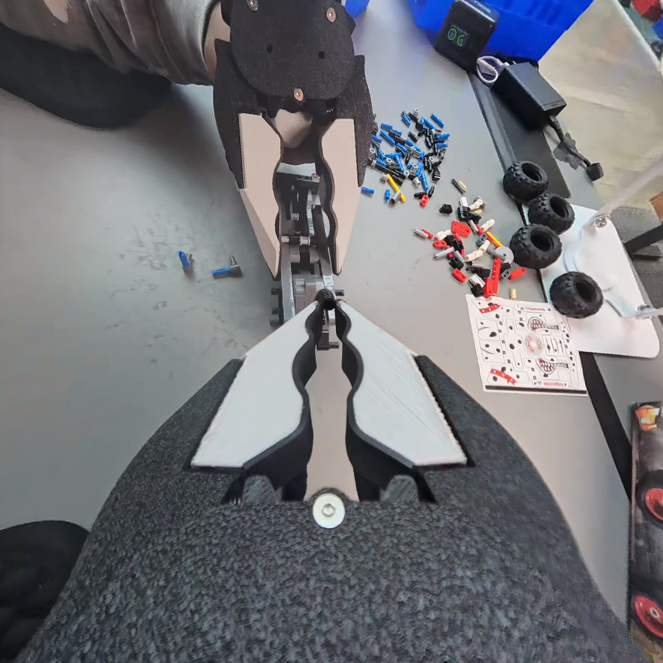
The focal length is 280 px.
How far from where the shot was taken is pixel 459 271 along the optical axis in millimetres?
311

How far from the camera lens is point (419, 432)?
0.07m

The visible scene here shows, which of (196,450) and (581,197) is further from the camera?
(581,197)

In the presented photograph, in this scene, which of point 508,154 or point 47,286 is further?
point 508,154

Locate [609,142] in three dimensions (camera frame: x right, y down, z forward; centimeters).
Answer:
(196.0, -133.1, 195.8)

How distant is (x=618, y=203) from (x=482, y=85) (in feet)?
0.95

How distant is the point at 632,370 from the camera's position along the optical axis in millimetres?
333

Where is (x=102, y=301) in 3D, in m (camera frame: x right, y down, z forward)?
(-0.179, -0.023, 0.217)

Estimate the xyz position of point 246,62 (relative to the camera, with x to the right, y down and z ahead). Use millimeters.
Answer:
(-47, -150, 155)

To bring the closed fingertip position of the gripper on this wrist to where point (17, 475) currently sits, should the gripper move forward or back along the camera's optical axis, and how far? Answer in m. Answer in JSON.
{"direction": "forward", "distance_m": 0.021}

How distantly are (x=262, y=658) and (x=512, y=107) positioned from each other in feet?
2.19

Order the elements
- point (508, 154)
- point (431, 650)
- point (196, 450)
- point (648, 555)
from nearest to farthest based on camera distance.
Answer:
point (431, 650)
point (196, 450)
point (648, 555)
point (508, 154)

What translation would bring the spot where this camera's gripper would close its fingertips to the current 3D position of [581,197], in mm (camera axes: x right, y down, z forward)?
(383, -192, 274)

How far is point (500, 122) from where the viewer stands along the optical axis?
0.44 m

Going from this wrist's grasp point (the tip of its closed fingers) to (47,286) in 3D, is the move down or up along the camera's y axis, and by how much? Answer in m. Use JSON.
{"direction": "up", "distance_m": 0.020}

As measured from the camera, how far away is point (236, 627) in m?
0.04

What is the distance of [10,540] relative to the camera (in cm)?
15.3

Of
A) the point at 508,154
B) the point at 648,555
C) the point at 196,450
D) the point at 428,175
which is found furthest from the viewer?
the point at 508,154

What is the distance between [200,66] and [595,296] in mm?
448

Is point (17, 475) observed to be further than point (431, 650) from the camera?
Yes

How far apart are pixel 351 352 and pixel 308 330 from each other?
0.02 m

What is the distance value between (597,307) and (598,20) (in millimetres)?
4506

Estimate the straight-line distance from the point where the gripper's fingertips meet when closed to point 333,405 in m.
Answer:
0.11

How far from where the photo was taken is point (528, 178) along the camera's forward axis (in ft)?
1.18

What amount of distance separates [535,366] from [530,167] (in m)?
0.27

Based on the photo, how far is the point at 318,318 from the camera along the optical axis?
12.8cm

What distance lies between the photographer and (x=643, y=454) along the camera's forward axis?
0.915 ft
